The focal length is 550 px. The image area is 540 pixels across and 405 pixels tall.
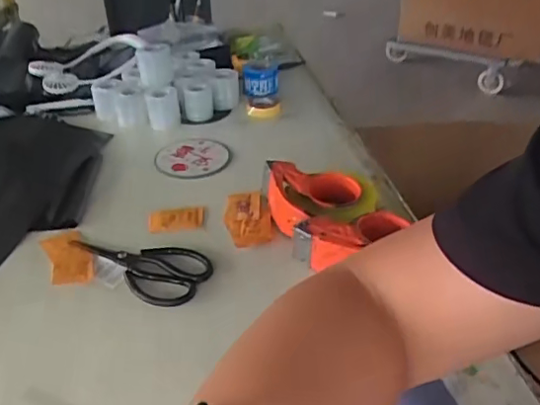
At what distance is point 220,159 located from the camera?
1.021m

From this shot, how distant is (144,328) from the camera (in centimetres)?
67.2

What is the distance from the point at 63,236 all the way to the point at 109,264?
4.37 inches

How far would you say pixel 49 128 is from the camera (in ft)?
3.762

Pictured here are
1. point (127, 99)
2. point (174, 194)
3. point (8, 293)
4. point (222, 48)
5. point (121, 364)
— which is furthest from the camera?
point (222, 48)

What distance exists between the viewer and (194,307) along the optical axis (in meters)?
0.702

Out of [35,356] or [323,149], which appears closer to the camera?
[35,356]

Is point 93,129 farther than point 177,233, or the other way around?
point 93,129

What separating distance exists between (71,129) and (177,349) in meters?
0.673

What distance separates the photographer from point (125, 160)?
3.370 ft

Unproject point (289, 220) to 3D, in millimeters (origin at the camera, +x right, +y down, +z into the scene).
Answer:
(28, 26, 796)

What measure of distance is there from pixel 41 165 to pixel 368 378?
0.915m

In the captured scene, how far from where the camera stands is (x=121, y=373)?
61.9cm

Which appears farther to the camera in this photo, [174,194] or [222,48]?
[222,48]

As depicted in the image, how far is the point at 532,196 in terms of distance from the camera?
0.879 ft

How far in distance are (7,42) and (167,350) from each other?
1.063 m

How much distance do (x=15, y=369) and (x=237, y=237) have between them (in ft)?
1.115

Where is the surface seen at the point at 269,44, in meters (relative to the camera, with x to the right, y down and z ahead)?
(-0.003, -0.404, 1.419)

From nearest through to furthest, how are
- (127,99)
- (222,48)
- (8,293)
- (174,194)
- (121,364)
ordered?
(121,364)
(8,293)
(174,194)
(127,99)
(222,48)

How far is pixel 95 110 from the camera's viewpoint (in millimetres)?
1212

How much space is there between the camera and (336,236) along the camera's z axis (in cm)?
72.5

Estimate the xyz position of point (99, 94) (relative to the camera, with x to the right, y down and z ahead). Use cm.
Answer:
(-37.0, -23.4, 119.0)

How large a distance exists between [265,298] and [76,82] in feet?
2.729
